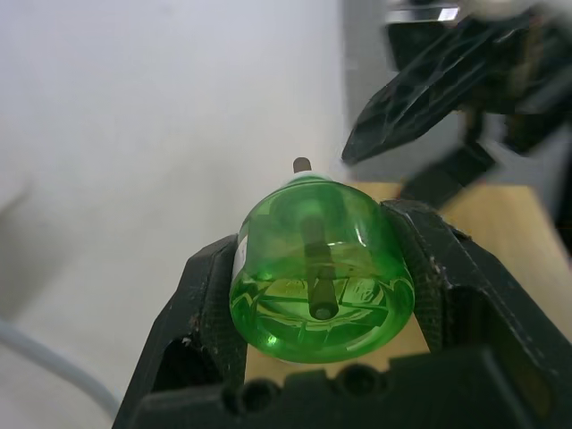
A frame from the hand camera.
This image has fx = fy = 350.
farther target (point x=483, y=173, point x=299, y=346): Point x=483, y=173.
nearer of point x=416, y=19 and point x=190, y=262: Point x=190, y=262.
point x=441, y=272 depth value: 7 cm.
